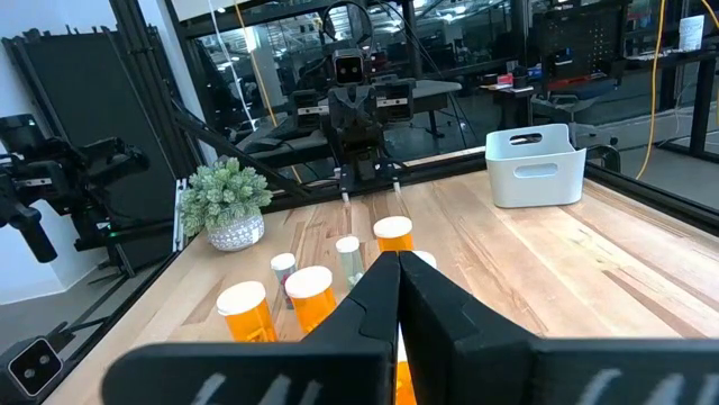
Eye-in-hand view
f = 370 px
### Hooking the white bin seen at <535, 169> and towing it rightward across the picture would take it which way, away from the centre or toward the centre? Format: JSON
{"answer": "away from the centre"}

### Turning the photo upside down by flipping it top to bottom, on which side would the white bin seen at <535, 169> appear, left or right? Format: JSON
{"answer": "right"}

